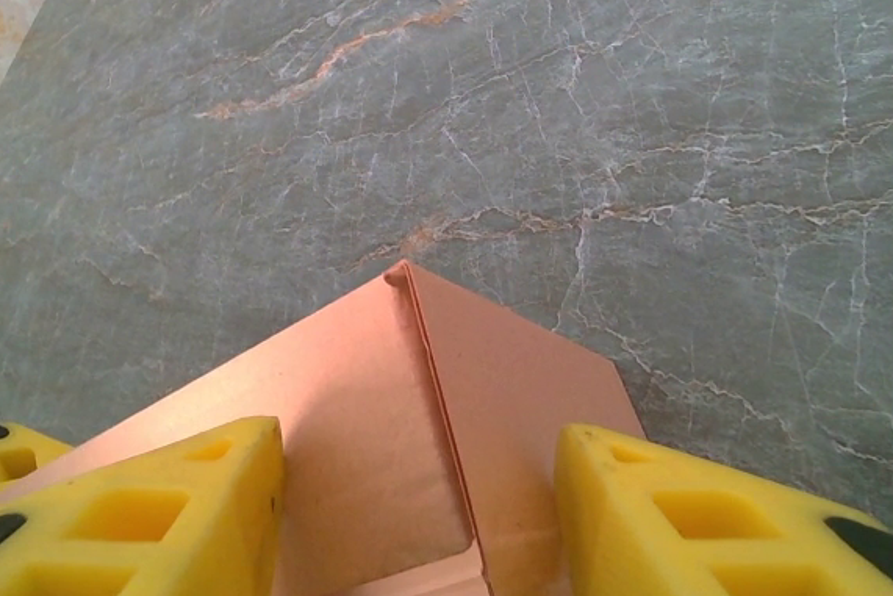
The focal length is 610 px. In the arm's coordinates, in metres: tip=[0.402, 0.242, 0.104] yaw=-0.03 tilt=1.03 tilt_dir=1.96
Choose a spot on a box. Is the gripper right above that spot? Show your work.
Box: pixel (362, 455)
Going straight down, the gripper lands at: (424, 453)
Error right in the image ≈ -0.004 m
Error up in the image ≈ 0.000 m
Image right, in the arm's axes = (cos(yaw), sin(yaw)) = (cos(-0.03), sin(-0.03)) = (1.000, -0.030)
Image up, in the arm's axes = (-sin(yaw), cos(yaw)) = (0.030, 1.000)
Move = error right * image right + error up * image up = -0.004 * (1.000, -0.030) + 0.000 * (0.030, 1.000) = (-0.004, 0.000) m
Goal = tip + move = (0.402, 0.242) + (-0.004, 0.000) = (0.398, 0.242) m
Length of the move = sqrt((-0.004)^2 + 0.000^2) = 0.004 m
Lined up (within 0.02 m)? 0.004 < 0.02, so yes
